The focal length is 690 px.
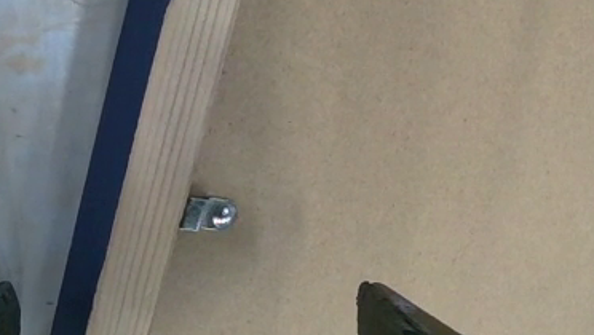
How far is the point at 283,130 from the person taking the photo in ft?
0.550

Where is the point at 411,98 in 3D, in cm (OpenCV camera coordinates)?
(2.8, -1.8, 18.7)

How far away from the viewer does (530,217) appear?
23.3 cm

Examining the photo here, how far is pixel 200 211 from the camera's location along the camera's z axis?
6.34 inches

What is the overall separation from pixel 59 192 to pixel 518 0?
13.1 cm

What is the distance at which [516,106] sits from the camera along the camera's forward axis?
21.2cm

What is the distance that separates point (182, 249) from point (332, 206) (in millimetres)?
43

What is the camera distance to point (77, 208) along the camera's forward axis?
5.77 inches

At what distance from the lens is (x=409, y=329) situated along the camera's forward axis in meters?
0.117

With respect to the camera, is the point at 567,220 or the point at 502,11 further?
the point at 567,220

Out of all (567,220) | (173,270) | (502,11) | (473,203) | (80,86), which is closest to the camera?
(80,86)

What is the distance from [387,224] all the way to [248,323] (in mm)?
48

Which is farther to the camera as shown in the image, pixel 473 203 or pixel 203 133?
pixel 473 203

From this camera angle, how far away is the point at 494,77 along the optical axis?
0.202 metres

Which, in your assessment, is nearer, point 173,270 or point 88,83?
point 88,83

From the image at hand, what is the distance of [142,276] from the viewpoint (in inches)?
6.03

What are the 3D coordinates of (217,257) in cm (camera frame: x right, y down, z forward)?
(-2.0, 2.2, 16.9)

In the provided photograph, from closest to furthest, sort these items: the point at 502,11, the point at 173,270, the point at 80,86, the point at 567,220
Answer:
the point at 80,86 → the point at 173,270 → the point at 502,11 → the point at 567,220

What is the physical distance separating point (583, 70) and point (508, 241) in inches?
2.20

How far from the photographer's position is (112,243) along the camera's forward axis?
0.478 ft

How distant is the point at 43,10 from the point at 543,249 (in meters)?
0.182

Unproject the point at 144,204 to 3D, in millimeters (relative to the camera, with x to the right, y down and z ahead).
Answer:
(-34, 8, 148)

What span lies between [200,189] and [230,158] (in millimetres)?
10
